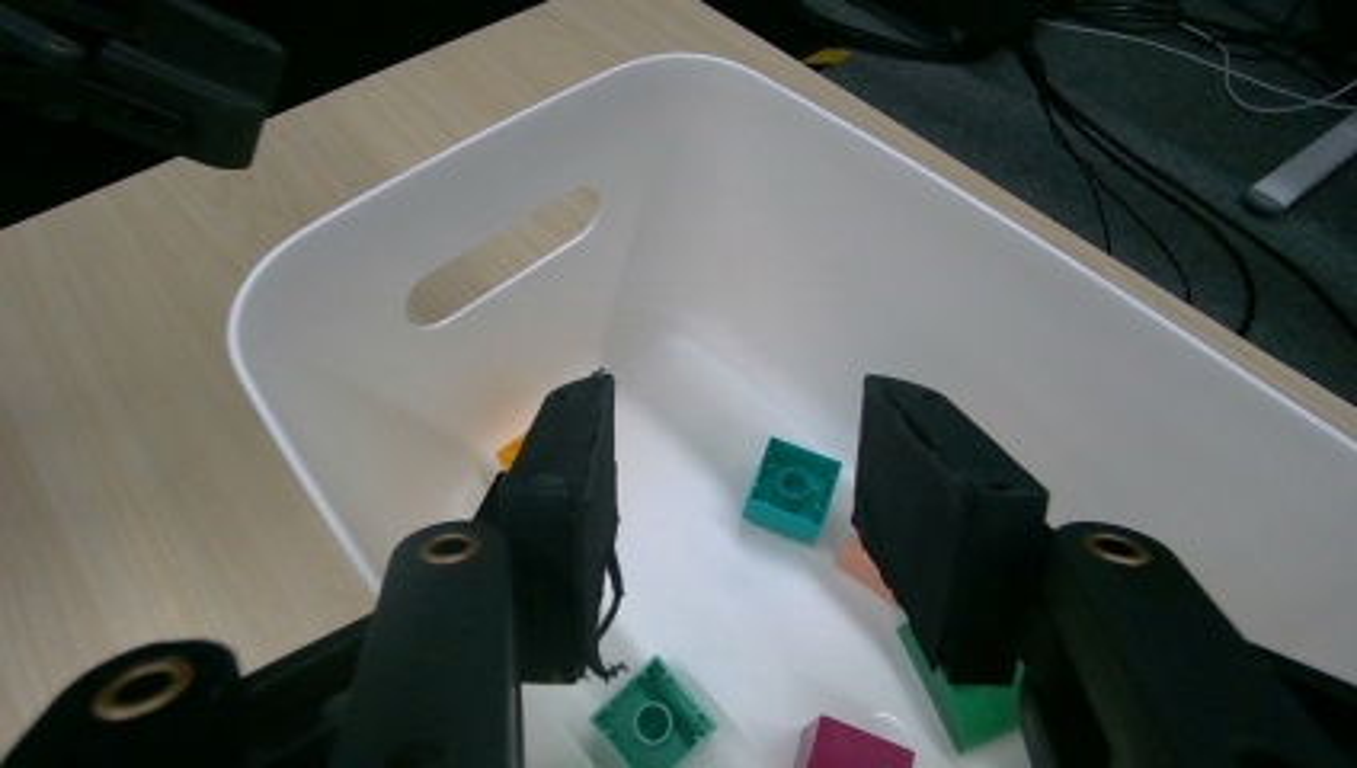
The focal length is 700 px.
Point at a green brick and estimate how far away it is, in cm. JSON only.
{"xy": [961, 705], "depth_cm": 24.8}
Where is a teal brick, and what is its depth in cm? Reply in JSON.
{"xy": [792, 488], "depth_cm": 29.6}
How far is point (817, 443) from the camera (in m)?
0.314
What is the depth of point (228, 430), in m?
0.321
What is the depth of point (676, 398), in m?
0.329
